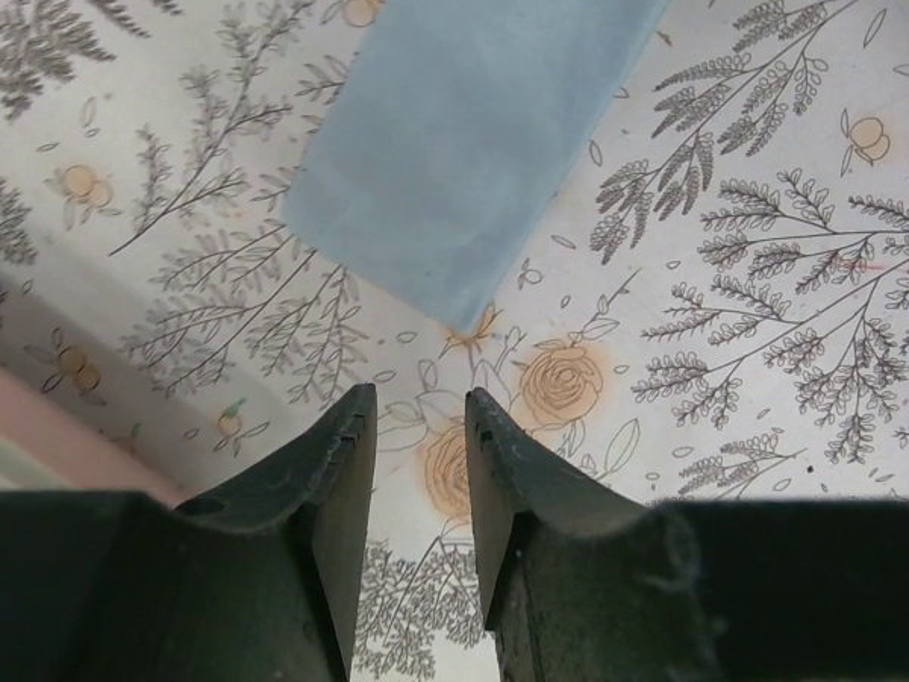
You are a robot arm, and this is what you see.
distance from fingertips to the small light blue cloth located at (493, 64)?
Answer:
Around 105 millimeters
